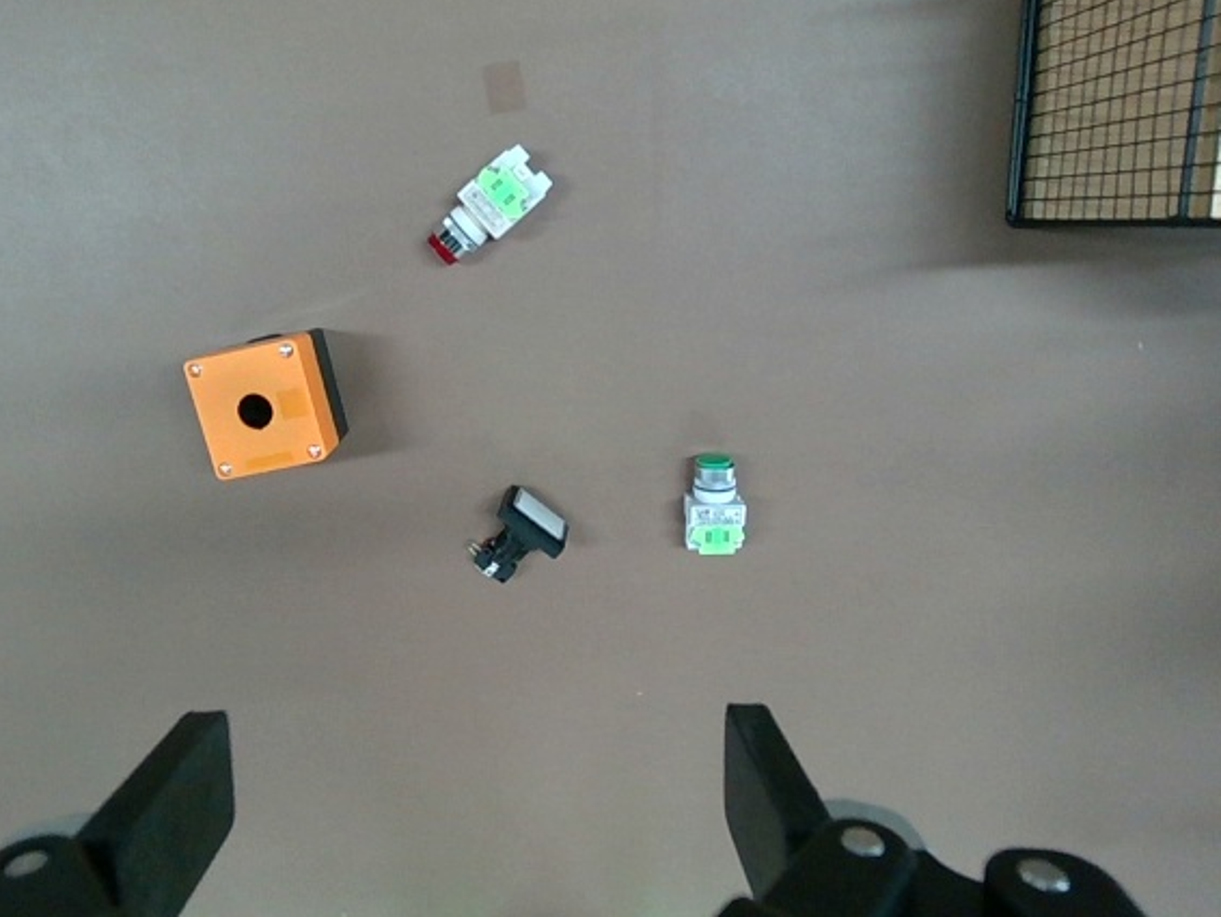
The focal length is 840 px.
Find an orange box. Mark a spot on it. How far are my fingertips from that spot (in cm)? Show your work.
Where the fingertips would meet: pixel (484, 724), depth ≈ 16.4 cm
Orange box: pixel (268, 408), depth ≈ 51.9 cm
Ahead = object depth - fingertip depth = 51.9 - 16.4 = 35.5 cm
Right of the fingertips ≈ -15.7 cm
Down from the fingertips ≈ -6.2 cm
Distance = sqrt(ahead^2 + right^2 + down^2) = sqrt(35.5^2 + (-15.7)^2 + (-6.2)^2) = 39.3 cm
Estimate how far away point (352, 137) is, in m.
0.54
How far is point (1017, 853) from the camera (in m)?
0.10
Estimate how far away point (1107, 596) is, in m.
0.60
